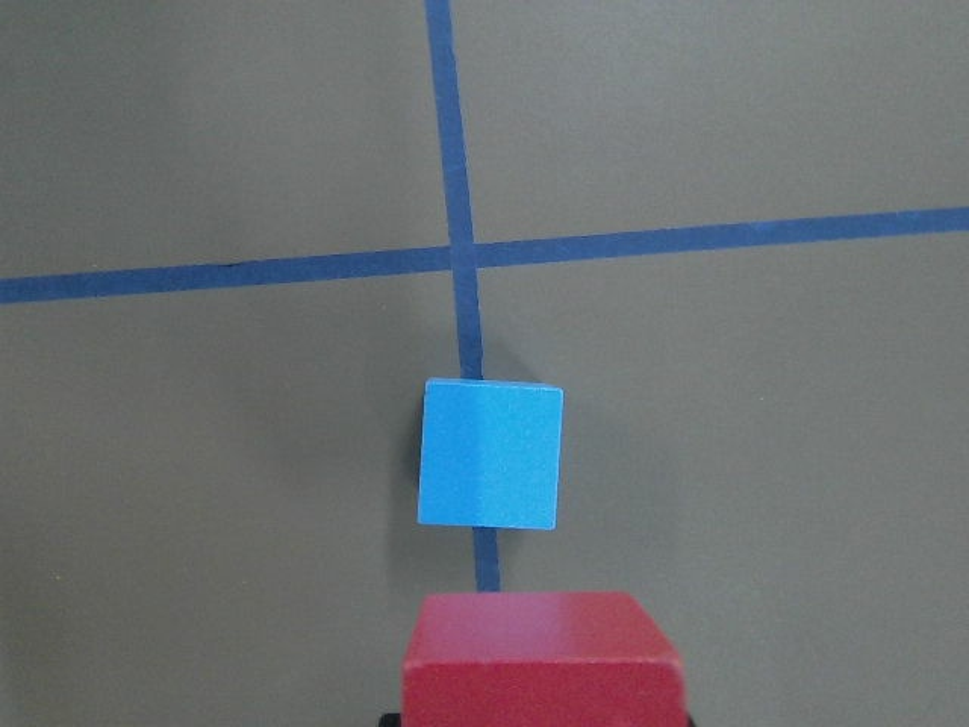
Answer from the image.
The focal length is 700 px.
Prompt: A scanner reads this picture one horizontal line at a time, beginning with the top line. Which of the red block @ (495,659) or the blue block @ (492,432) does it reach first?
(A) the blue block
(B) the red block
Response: (A)

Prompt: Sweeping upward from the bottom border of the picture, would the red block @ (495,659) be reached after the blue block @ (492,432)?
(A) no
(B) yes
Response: (A)

